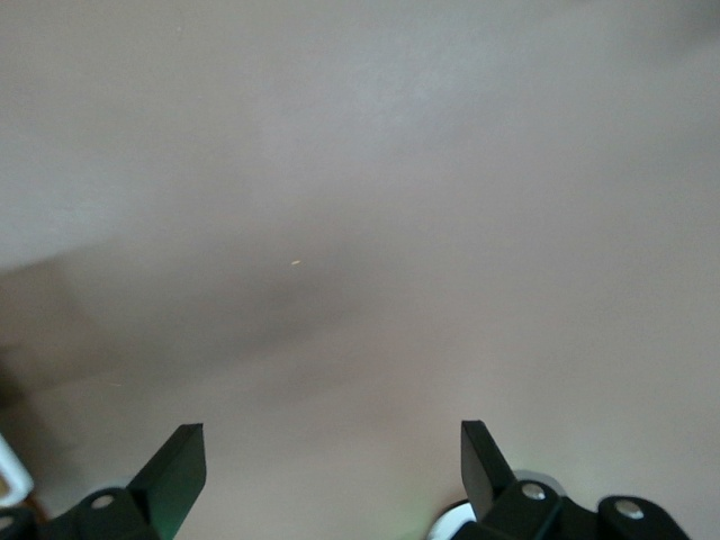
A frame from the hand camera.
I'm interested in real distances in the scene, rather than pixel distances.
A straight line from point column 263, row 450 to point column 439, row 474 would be eleven inches long.
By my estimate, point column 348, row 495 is twenty-six inches from the camera.
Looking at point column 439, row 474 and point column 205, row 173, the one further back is point column 439, row 474.
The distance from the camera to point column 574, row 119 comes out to twenty inches.
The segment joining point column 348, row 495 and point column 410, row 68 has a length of twenty-four inches.
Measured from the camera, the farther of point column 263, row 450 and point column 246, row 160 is point column 263, row 450.
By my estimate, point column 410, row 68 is twenty inches from the camera.
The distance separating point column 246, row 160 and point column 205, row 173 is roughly two inches.
